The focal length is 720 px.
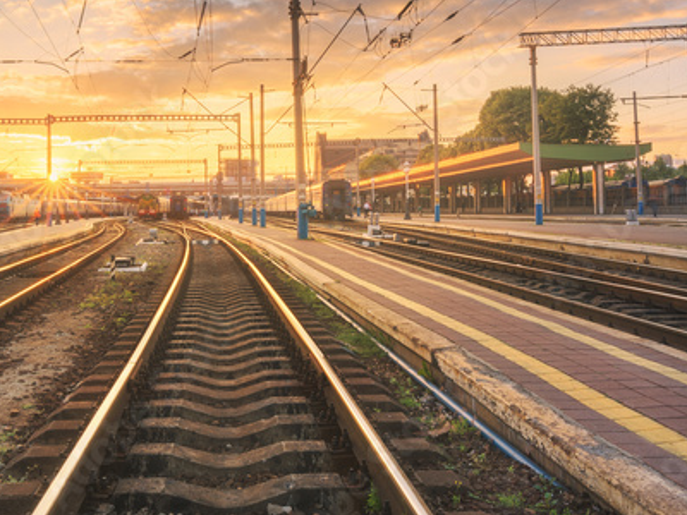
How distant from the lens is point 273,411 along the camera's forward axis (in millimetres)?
5660

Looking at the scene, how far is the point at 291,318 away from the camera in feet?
29.6

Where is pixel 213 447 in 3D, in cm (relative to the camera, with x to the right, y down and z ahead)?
(-90, 125, 488)

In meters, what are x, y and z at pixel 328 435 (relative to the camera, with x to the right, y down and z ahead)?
(-0.15, 1.21, 5.20)

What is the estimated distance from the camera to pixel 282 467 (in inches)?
180

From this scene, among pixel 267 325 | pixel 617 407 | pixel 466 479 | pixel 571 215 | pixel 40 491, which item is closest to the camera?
pixel 40 491

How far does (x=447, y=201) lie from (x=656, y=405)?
2858 inches

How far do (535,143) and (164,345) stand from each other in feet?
103

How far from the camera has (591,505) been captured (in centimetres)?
440

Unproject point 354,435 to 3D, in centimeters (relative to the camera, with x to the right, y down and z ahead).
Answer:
(2, 113, 488)

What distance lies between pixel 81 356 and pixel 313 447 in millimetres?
4233

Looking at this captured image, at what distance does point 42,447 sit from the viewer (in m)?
4.33

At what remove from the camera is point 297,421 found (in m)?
5.23

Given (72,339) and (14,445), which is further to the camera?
(72,339)

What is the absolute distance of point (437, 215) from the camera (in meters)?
43.6

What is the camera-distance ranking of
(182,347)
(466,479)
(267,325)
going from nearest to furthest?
(466,479) → (182,347) → (267,325)

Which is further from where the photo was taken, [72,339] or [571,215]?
[571,215]

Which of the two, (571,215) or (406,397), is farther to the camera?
(571,215)

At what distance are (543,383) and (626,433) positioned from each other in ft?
4.28

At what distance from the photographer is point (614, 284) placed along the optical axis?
13.4m

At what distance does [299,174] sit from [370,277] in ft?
41.5

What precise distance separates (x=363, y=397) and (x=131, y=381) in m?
1.91

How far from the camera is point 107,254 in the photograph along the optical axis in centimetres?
2275
